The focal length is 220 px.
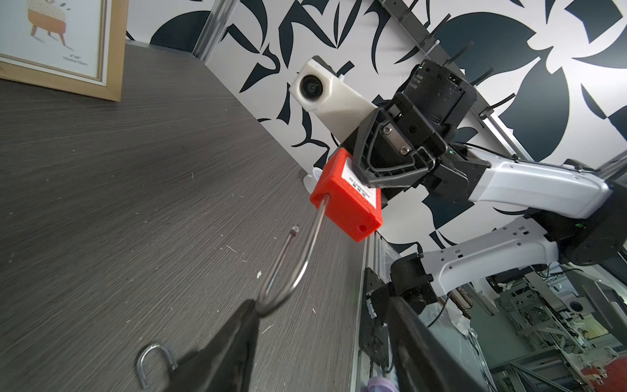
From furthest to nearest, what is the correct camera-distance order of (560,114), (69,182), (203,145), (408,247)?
(408,247) → (560,114) → (203,145) → (69,182)

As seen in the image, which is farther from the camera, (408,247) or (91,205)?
(408,247)

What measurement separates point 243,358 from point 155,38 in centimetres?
73.2

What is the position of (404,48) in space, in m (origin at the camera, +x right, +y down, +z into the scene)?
(0.216, -0.337, 0.569)

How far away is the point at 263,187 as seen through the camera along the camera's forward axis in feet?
1.589

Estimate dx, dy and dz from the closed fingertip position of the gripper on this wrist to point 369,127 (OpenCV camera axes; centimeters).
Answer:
(3.7, -9.3, 7.3)

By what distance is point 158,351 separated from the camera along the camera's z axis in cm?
21.3

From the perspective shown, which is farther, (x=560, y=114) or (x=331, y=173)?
(x=560, y=114)

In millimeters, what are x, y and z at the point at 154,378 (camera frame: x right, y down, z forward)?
(-153, 163, 201)

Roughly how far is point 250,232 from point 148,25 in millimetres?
530

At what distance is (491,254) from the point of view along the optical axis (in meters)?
0.359

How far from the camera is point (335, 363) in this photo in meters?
0.342

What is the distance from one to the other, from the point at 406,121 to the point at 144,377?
314 millimetres

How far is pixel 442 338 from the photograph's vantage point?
617 mm

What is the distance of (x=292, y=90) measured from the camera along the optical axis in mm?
201

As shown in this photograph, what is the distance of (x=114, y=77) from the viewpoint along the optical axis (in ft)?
1.082

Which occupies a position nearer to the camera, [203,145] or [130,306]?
[130,306]

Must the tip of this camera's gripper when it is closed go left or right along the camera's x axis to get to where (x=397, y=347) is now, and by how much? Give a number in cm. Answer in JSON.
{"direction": "right", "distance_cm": 2.9}

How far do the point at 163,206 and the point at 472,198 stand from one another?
41.1 cm

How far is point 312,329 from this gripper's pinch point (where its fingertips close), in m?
0.304

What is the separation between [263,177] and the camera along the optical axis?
509 millimetres

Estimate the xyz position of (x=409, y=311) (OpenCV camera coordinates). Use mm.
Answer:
(32, 42, 80)

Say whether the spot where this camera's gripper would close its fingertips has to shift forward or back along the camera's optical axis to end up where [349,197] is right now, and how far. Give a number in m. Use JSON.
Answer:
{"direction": "forward", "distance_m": 0.020}

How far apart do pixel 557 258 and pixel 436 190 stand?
0.238 meters

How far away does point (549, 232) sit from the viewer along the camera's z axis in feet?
1.074

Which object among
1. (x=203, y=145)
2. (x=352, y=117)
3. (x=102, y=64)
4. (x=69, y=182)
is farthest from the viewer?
(x=203, y=145)

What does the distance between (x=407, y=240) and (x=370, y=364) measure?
0.442 metres
